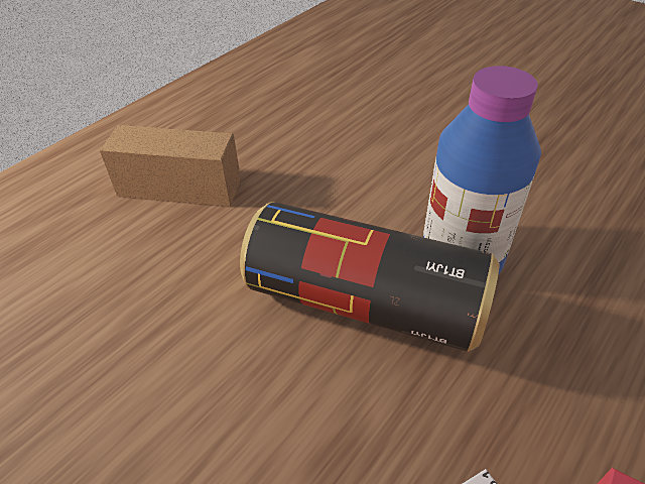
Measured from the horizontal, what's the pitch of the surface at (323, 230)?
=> 3 deg.
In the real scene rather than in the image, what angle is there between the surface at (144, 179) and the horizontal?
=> 90 deg.
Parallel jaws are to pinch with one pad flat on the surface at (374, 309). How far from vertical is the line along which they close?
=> 81 deg.
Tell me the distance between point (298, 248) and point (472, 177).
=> 96 mm.
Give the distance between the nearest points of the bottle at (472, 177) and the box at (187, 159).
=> 135 mm.
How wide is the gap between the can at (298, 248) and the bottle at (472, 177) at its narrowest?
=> 6 mm.
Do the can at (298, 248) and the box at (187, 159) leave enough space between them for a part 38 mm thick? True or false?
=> True.
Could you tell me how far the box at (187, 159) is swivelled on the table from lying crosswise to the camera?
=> 9 deg.
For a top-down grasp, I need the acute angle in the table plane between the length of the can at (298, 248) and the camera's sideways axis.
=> 20 deg.
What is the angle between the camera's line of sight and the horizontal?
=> 46 deg.
